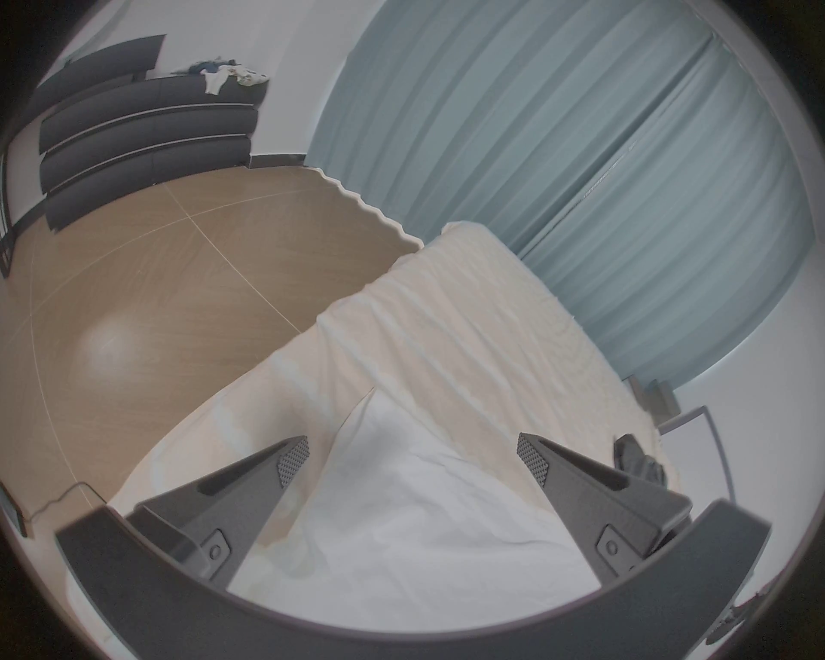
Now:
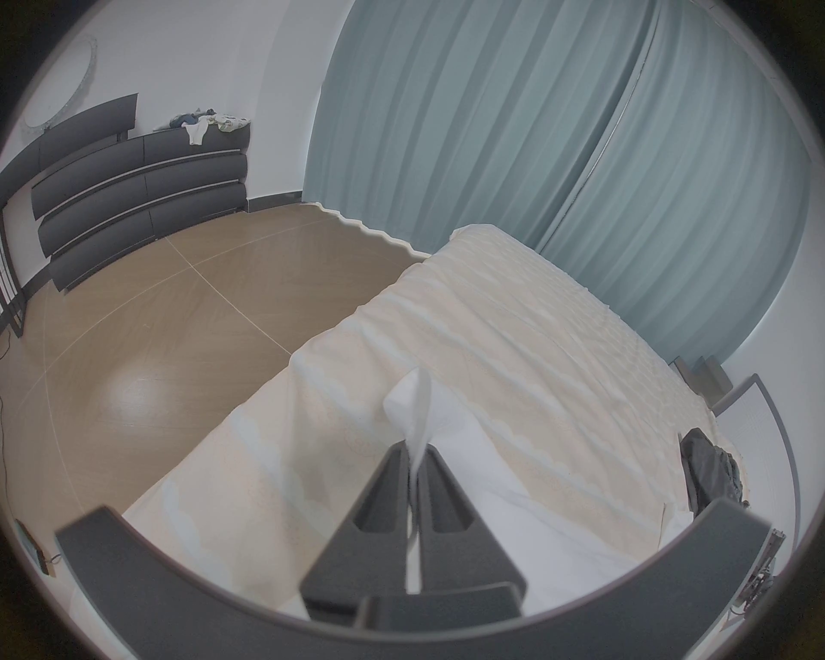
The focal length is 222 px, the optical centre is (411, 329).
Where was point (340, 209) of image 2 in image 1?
[341, 180]
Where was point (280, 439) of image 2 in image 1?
[312, 374]
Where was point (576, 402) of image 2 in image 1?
[522, 385]
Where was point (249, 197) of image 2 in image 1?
[253, 154]
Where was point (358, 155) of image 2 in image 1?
[368, 131]
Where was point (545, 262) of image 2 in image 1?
[523, 269]
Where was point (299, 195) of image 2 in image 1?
[302, 158]
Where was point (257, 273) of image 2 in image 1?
[254, 232]
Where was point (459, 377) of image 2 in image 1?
[437, 349]
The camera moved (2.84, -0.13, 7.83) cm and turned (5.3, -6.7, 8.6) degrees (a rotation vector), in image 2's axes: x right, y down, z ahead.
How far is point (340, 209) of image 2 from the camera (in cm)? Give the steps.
In image 1: (341, 180)
Lens distortion: too large to triangulate
Depth by eye ≈ 143.5 cm
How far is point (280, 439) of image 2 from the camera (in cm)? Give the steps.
In image 1: (312, 374)
Lens distortion: too large to triangulate
Depth by eye ≈ 13.2 cm
